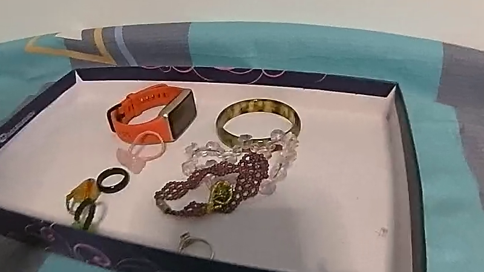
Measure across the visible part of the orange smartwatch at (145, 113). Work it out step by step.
Physical size ≈ 7.1 cm
Opposite edges: (107, 114), (196, 112)
Size in the image = √((196 - 107)² + (114 - 112)²) = 89 px
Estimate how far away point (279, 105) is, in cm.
27.9
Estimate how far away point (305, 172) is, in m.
0.228
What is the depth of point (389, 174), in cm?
22.0
